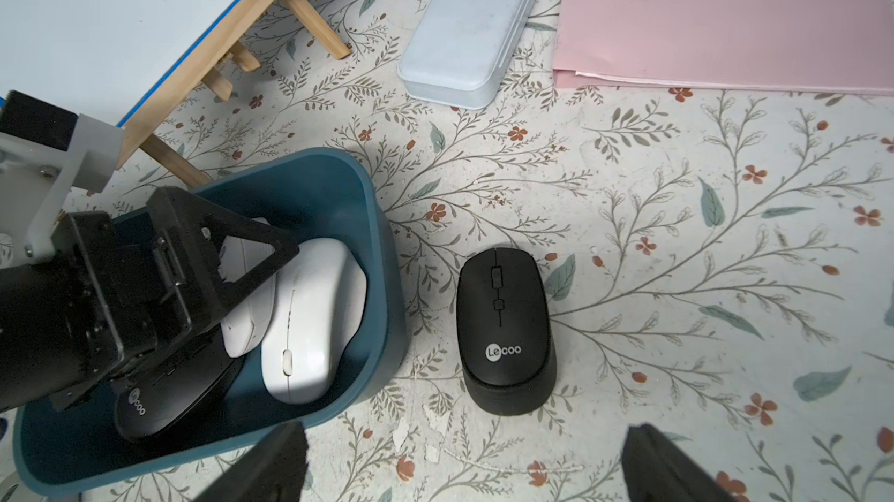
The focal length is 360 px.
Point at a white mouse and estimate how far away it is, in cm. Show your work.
Pixel: (321, 282)
Edge pixels: (273, 313), (356, 331)
Size in pixels = sqrt((356 - 273)**2 + (331 - 313)**2) = 85 px
Actual size ~ 5.6 cm
Distance = focal length * actual size / size in pixels = 360 * 5.6 / 85 = 23.7 cm
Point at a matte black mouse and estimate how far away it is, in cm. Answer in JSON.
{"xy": [167, 401], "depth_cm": 24.2}
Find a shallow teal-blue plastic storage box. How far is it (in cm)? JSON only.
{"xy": [310, 191], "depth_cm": 27.5}
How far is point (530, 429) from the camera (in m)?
0.22
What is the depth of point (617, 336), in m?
0.23
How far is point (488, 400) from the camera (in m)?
0.21
